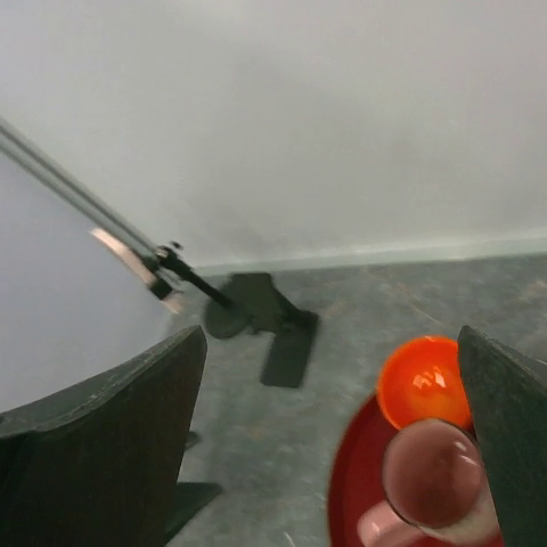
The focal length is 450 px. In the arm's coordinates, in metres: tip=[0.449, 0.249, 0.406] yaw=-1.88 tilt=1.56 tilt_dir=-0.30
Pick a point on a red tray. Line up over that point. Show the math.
Red tray: pixel (354, 490)
Going straight down, the gripper lands at: (508, 529)
Error right in the picture ≈ -0.155 m
Error up in the picture ≈ 0.050 m
Picture right, in the arm's axes = (cos(yaw), sin(yaw)) = (cos(-1.88), sin(-1.88)) = (-0.304, -0.953)
Picture up, in the arm's axes = (-sin(yaw), cos(yaw)) = (0.953, -0.304)
Move = error right * picture right + error up * picture up = -0.155 * (-0.304, -0.953) + 0.050 * (0.953, -0.304) = (0.095, 0.133) m
Goal = tip + move = (0.449, 0.249) + (0.095, 0.133) = (0.544, 0.382) m
Length of the move = sqrt(0.095^2 + 0.133^2) = 0.163 m
Lined up before moving (within 0.02 m)? 0.163 >= 0.02, so no
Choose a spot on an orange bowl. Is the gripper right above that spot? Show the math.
Orange bowl: pixel (421, 384)
Going straight down, the gripper lands at: (508, 529)
Error right in the picture ≈ -0.056 m
Error up in the picture ≈ 0.144 m
Picture right, in the arm's axes = (cos(yaw), sin(yaw)) = (cos(-1.88), sin(-1.88)) = (-0.304, -0.953)
Picture up, in the arm's axes = (-sin(yaw), cos(yaw)) = (0.953, -0.304)
Move = error right * picture right + error up * picture up = -0.056 * (-0.304, -0.953) + 0.144 * (0.953, -0.304) = (0.154, 0.010) m
Goal = tip + move = (0.449, 0.249) + (0.154, 0.010) = (0.603, 0.259) m
Length of the move = sqrt(0.154^2 + 0.010^2) = 0.154 m
Lined up (within 0.02 m)? 0.154 >= 0.02, so no
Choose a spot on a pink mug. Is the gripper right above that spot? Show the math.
Pink mug: pixel (433, 472)
Going straight down, the gripper lands at: (508, 529)
Error right in the picture ≈ -0.057 m
Error up in the picture ≈ 0.051 m
Picture right, in the arm's axes = (cos(yaw), sin(yaw)) = (cos(-1.88), sin(-1.88)) = (-0.304, -0.953)
Picture up, in the arm's axes = (-sin(yaw), cos(yaw)) = (0.953, -0.304)
Move = error right * picture right + error up * picture up = -0.057 * (-0.304, -0.953) + 0.051 * (0.953, -0.304) = (0.066, 0.039) m
Goal = tip + move = (0.449, 0.249) + (0.066, 0.039) = (0.515, 0.288) m
Length of the move = sqrt(0.066^2 + 0.039^2) = 0.077 m
Lined up (within 0.02 m)? 0.077 >= 0.02, so no
